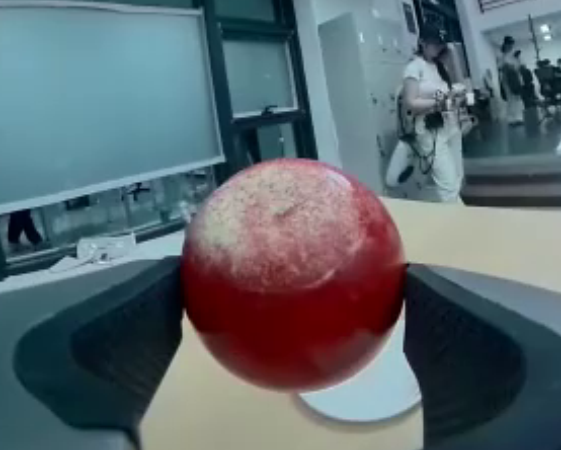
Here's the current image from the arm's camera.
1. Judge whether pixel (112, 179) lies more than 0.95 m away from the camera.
yes
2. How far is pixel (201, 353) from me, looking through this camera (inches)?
16.1 in, roughly.
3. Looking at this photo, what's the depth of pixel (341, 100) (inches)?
Maybe 92.0 in.
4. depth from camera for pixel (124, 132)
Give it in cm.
It's roughly 181.0 cm from the lens.
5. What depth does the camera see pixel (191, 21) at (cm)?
Roughly 188.9 cm from the viewpoint.
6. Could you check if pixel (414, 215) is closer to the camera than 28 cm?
no
